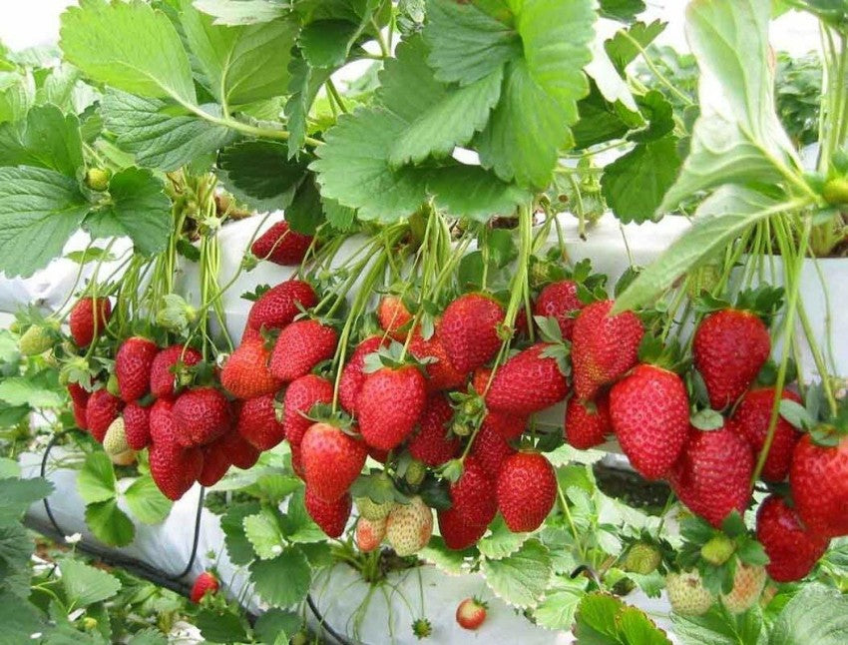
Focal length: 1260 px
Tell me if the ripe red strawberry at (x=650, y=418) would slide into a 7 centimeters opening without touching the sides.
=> yep
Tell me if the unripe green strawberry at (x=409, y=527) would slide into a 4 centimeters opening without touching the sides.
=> yep
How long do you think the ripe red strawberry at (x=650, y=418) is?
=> The overall length of the ripe red strawberry at (x=650, y=418) works out to 4.5 centimeters.
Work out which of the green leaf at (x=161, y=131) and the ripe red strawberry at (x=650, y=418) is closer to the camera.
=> Checking the green leaf at (x=161, y=131) against the ripe red strawberry at (x=650, y=418), the one with less depth is the ripe red strawberry.
